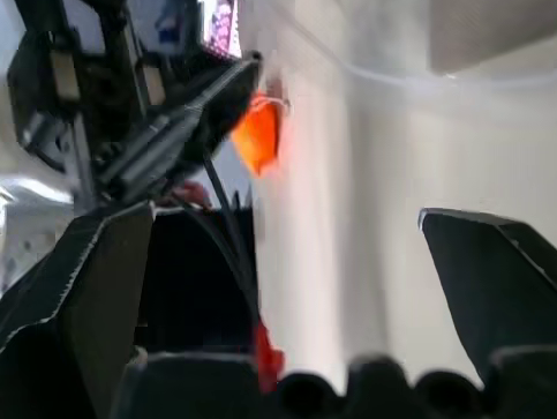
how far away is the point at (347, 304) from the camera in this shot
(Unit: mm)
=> 320
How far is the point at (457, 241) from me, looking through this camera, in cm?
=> 9.4
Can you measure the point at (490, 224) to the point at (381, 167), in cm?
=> 18.1
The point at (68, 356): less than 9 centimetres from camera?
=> Yep.
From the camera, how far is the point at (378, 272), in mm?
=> 272
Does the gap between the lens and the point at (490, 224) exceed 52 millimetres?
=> Yep.
